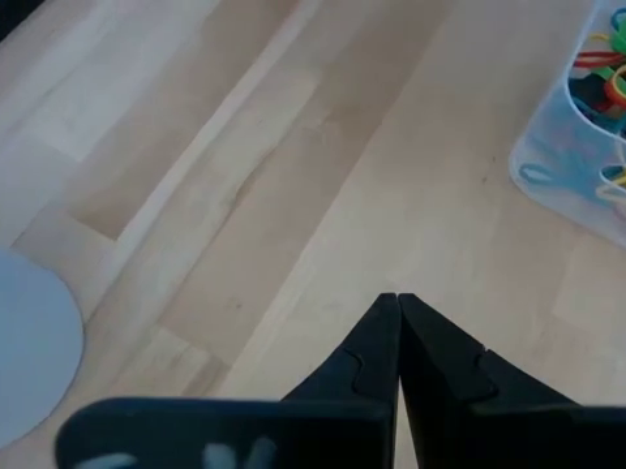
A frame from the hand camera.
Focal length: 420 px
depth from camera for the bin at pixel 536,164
0.229 m
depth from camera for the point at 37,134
0.265 m
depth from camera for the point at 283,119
0.270 m
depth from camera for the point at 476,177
0.257 m
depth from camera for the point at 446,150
0.263 m
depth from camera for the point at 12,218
0.248 m
